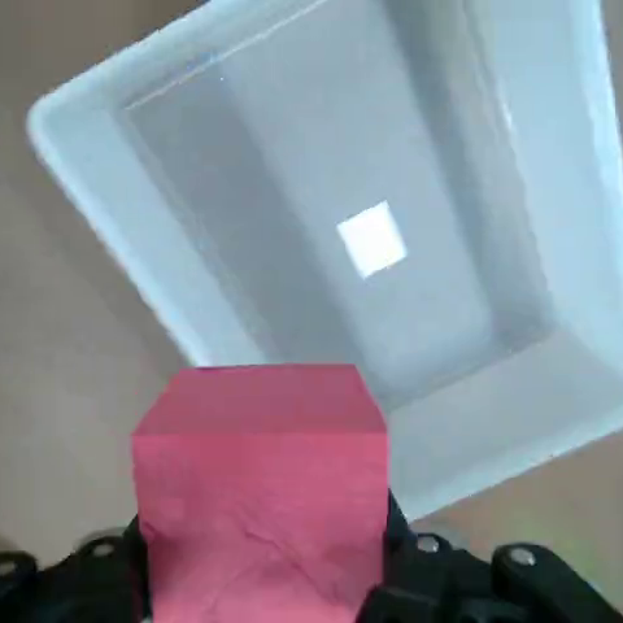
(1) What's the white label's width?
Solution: 3.8 cm
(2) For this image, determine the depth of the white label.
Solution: 35.5 cm
